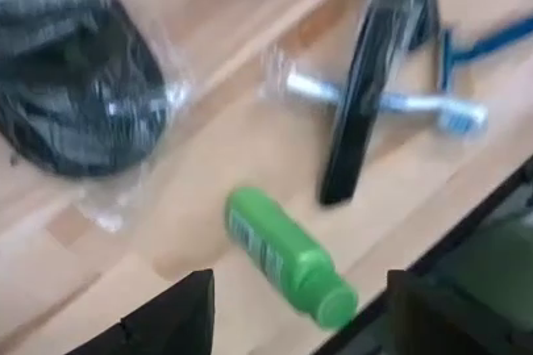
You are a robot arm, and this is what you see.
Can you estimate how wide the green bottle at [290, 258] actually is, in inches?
around 1.2 in
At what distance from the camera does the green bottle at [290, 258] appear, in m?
around 0.202 m
